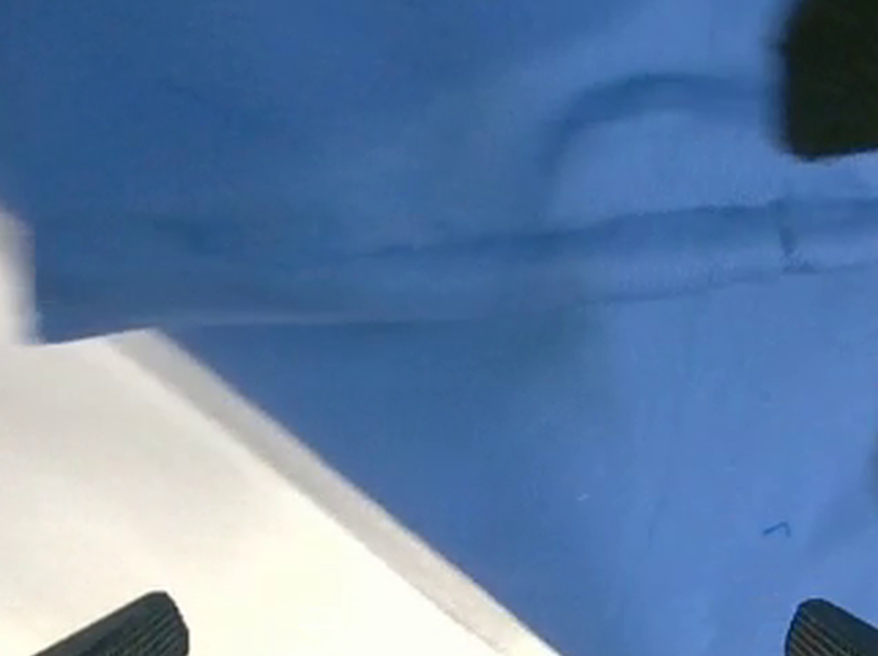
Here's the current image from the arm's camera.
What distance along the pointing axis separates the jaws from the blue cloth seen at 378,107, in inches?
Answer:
2.0 inches ahead.
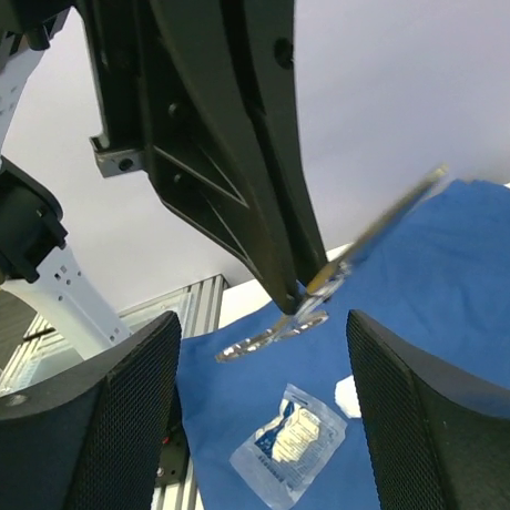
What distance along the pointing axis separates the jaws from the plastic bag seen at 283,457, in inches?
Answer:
3.0 inches ahead.
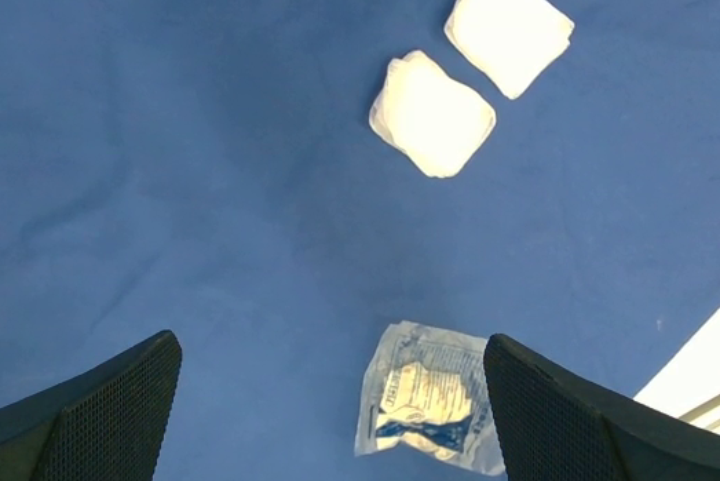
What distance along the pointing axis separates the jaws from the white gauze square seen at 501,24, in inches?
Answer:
9.1 inches ahead.
